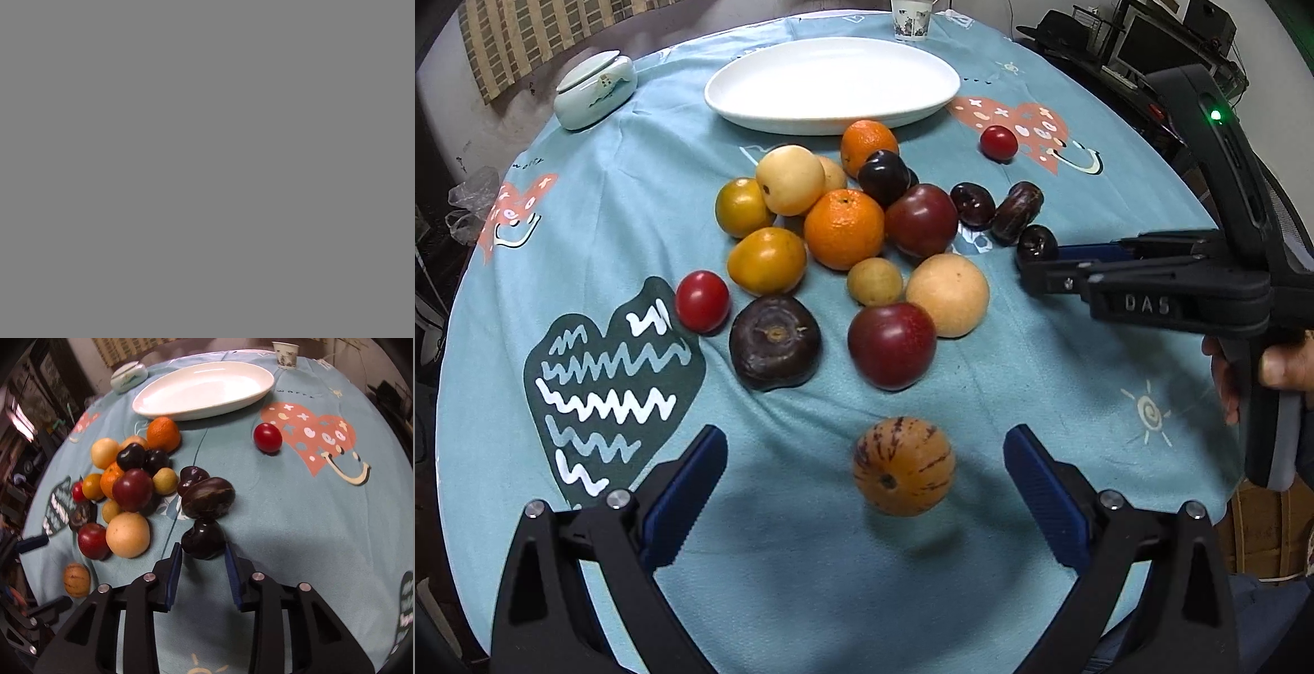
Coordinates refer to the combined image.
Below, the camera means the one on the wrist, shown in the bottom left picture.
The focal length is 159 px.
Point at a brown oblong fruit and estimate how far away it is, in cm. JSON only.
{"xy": [207, 497], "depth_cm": 10.9}
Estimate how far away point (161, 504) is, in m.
0.157
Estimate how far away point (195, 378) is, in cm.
26.9
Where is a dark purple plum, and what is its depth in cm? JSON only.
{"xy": [202, 538], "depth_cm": 10.9}
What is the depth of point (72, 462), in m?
0.256
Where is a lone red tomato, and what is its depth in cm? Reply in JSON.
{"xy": [267, 437], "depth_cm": 13.9}
